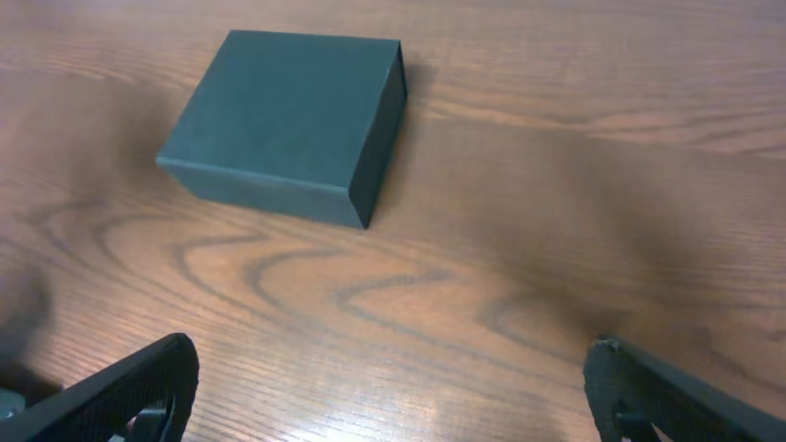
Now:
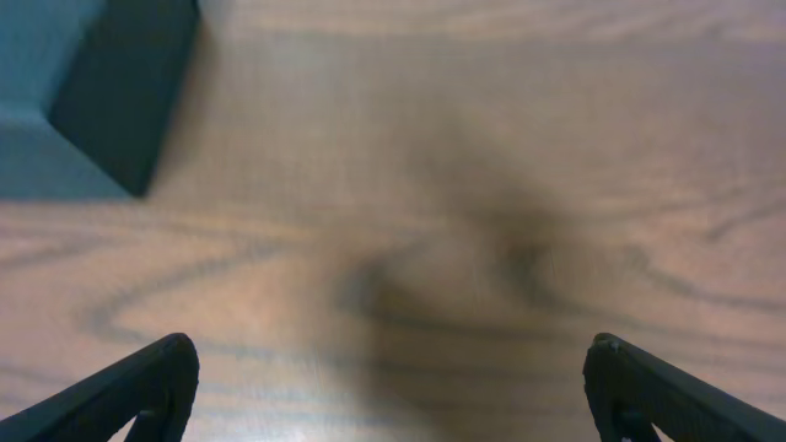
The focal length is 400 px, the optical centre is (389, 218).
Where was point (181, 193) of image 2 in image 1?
[389, 228]
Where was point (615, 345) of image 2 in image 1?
on the gripper
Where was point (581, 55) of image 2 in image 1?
[697, 166]
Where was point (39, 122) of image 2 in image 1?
[345, 193]
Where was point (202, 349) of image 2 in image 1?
[395, 328]
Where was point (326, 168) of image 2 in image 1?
[482, 228]
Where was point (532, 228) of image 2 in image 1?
[622, 298]
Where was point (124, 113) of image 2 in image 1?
[369, 179]
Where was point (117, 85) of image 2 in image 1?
[370, 164]
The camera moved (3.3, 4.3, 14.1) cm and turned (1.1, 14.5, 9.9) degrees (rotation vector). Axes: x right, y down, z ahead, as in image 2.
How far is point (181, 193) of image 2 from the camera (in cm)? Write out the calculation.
In image 1: (389, 228)
Lens distortion: small
Without the rotation = (389, 228) rotated by (-1.1, -14.5, -9.9) degrees = (289, 245)
Parallax in x = 289 - 181 = 108 px
Pixels from centre = 289 - 389 = -100 px
Depth = (focal length * move right - pixels from centre * move ahead) / parallax = (400 * 3.3 - (-100) * 14.1) / 108 = (1320 - (-1410)) / 108 = 2730 / 108 = 25.3 cm
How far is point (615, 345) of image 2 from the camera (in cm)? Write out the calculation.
In image 1: it moves with the camera, so can't triangulate
Estimated depth: about 8.6 cm
